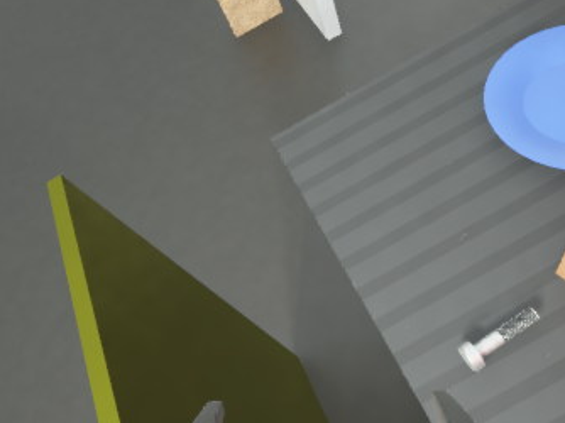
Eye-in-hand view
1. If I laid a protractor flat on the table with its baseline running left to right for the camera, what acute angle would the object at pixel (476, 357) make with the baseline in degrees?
29
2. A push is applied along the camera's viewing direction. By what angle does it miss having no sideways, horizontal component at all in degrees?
35
